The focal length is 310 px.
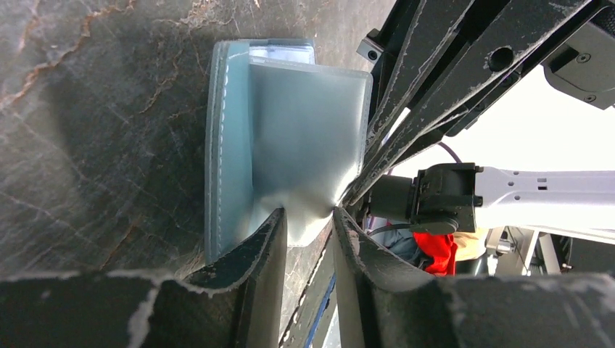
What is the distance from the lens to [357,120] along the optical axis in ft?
0.396

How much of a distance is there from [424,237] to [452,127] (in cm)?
64.3

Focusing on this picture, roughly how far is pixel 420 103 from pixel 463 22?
3.5cm

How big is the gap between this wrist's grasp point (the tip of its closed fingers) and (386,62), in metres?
0.089

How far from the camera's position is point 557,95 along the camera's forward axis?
21.56 inches

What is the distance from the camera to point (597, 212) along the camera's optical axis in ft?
1.026

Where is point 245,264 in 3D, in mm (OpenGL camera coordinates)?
(-17, -23, -81)

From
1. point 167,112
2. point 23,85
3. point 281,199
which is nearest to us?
point 23,85

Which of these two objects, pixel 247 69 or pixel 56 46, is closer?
pixel 56 46

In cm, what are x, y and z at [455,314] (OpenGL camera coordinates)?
(1.4, -1.4, -3.1)

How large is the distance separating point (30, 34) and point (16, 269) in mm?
55

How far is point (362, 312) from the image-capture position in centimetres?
6.3

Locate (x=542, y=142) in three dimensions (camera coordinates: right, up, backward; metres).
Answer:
(0.446, 0.063, -0.601)

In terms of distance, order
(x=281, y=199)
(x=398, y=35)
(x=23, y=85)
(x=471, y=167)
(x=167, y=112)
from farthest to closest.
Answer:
(x=471, y=167) → (x=398, y=35) → (x=281, y=199) → (x=167, y=112) → (x=23, y=85)

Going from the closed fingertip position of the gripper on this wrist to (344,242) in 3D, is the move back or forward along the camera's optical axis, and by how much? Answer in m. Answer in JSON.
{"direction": "back", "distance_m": 0.050}

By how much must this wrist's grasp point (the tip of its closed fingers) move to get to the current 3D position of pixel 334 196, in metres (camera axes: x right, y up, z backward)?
(0.012, 0.009, 0.013)

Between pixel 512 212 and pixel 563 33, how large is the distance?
261 millimetres

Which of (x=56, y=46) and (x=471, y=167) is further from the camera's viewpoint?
(x=471, y=167)

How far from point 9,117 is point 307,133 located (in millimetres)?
86

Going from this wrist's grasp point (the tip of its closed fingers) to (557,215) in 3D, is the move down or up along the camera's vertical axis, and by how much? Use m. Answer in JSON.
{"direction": "down", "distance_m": 0.025}

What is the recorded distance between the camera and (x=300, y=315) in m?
0.277

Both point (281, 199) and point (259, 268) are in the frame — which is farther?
point (281, 199)

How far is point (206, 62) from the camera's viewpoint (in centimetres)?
12.4

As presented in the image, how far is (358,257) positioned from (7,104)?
3.53 inches

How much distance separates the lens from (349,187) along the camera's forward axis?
13.4 centimetres

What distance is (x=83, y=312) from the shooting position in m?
0.031

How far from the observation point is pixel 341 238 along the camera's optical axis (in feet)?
0.343
